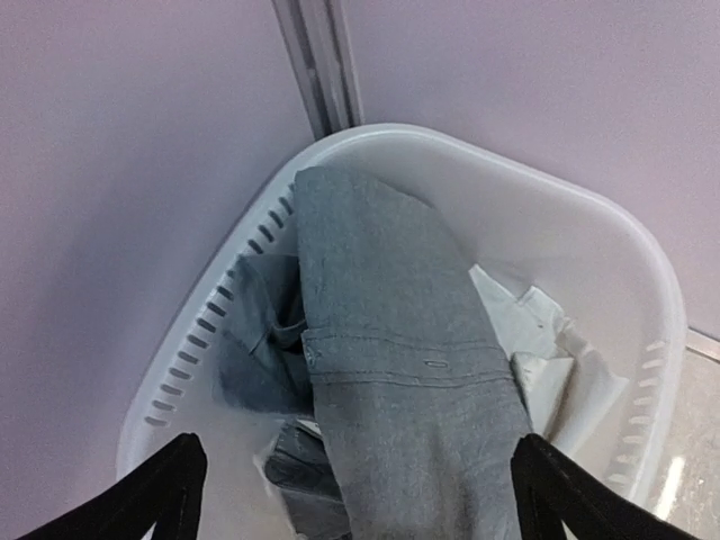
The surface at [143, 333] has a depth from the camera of 19.5 cm.
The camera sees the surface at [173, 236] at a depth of 19.8 cm.
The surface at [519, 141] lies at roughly 24.3 cm from the camera.
